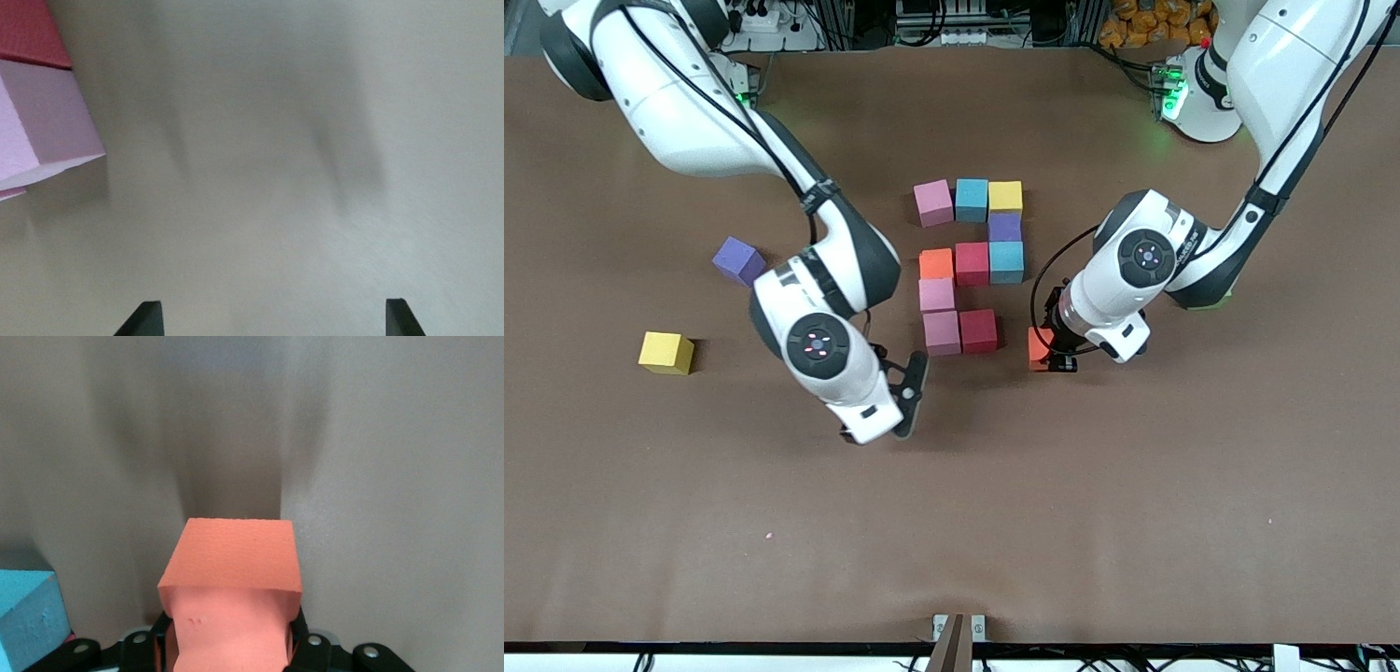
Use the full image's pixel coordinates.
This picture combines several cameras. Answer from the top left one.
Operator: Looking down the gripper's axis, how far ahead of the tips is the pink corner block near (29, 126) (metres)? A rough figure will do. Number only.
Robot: 0.04
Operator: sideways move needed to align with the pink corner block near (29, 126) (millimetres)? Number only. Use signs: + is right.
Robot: -132
